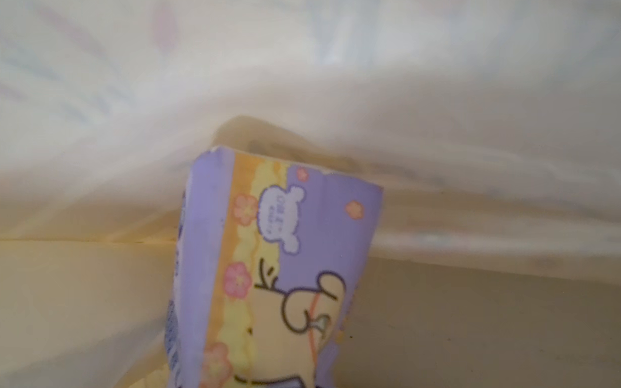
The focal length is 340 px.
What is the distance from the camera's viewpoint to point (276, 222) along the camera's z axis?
6.7 centimetres

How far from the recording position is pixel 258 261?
66mm

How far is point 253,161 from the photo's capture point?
0.062 metres

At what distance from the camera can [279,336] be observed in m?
0.067

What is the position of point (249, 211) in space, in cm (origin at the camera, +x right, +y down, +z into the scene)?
(-1.2, 0.3, 6.4)

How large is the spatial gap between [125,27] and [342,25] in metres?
0.031

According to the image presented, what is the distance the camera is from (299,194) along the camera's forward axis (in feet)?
0.224

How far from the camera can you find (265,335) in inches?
2.60

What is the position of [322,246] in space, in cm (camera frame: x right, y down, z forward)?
(0.2, 1.0, 7.2)

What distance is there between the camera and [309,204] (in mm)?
70

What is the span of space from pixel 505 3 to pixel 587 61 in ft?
0.056

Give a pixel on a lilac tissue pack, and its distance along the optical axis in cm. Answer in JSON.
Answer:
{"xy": [276, 268], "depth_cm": 6.7}

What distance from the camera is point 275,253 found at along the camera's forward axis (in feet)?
0.221

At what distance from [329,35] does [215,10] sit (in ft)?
0.054
